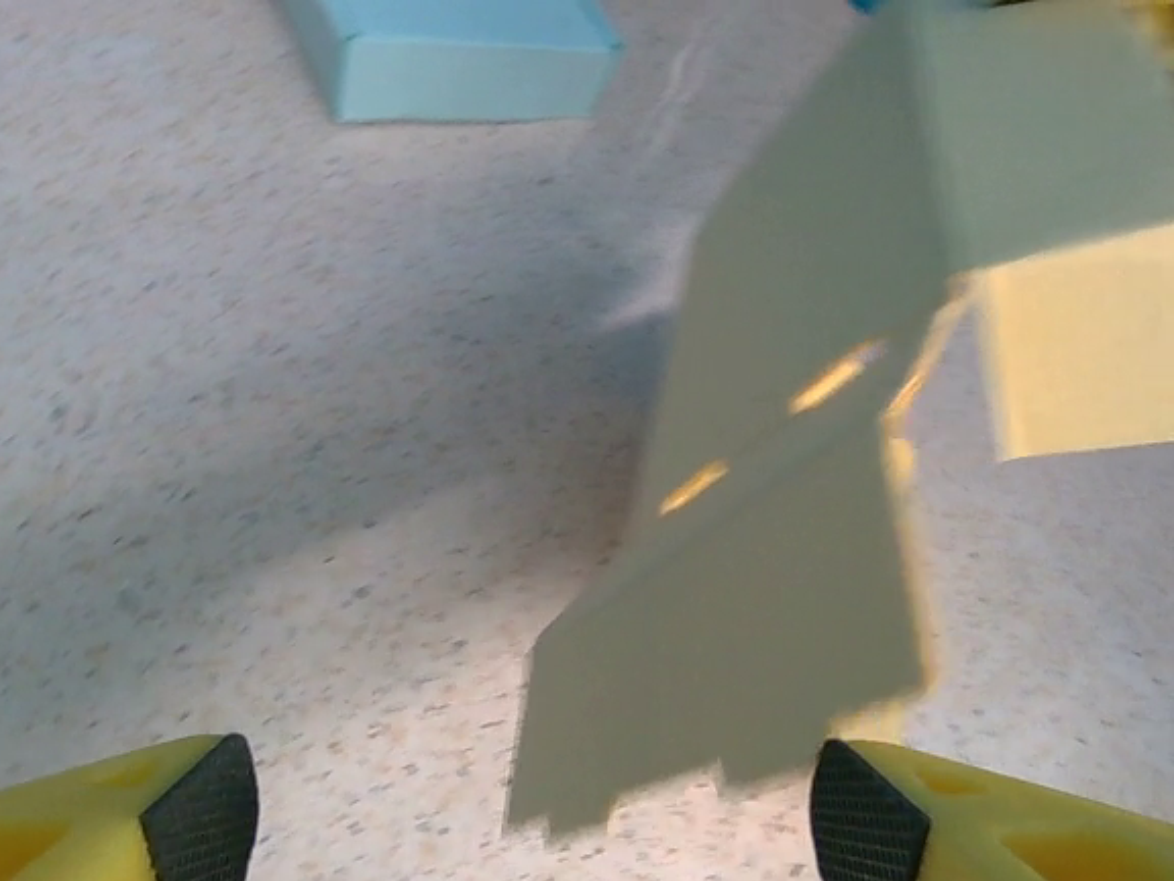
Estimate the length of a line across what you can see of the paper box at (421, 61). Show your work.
Physical size ≈ 15.8 cm
Endpoints: (308, 61), (616, 61)
Apparent size = 616 - 308 = 308 px
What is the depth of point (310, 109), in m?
0.372
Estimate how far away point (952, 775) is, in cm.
7.8
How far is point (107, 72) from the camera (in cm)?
33.9
